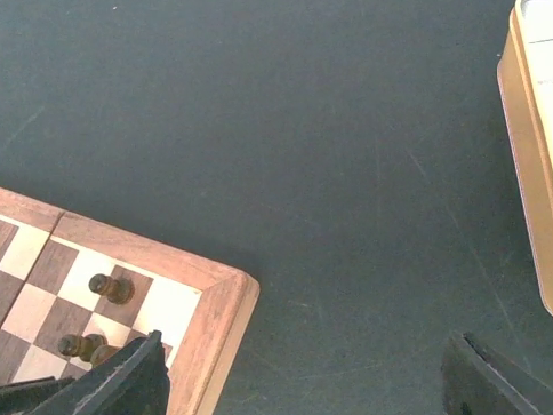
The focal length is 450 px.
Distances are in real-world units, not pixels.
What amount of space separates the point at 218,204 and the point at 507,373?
24.8 centimetres

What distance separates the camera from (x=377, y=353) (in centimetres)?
24.1

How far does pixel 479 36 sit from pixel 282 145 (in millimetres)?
155

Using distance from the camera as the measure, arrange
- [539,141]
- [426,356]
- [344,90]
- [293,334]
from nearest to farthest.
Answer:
1. [539,141]
2. [426,356]
3. [293,334]
4. [344,90]

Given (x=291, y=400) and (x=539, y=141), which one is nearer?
(x=539, y=141)

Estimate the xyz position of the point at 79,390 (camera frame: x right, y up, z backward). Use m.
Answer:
(-0.030, -0.028, -0.068)

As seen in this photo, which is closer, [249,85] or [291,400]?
[291,400]

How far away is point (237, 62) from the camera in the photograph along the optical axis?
1.146 feet

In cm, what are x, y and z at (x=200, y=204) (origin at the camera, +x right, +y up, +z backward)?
(-5.2, 0.2, -30.8)

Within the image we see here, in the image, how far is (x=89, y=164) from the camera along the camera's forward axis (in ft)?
1.149

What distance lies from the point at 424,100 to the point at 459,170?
0.057 meters

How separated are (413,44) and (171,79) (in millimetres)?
188

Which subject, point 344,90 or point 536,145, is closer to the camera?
point 536,145

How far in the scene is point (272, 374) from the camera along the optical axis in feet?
0.827

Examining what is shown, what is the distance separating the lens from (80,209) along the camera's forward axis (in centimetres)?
33.5

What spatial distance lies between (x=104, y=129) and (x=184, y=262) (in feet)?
0.515

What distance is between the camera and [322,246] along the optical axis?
27.3 cm

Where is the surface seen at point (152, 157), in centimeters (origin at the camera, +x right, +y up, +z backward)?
(-9.2, 3.7, -33.5)

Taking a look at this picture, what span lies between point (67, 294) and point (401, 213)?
211mm

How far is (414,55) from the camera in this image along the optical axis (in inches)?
12.11

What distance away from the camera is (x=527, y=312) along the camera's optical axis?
22.8cm

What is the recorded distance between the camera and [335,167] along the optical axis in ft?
0.953

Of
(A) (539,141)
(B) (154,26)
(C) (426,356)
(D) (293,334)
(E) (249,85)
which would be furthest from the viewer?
(B) (154,26)
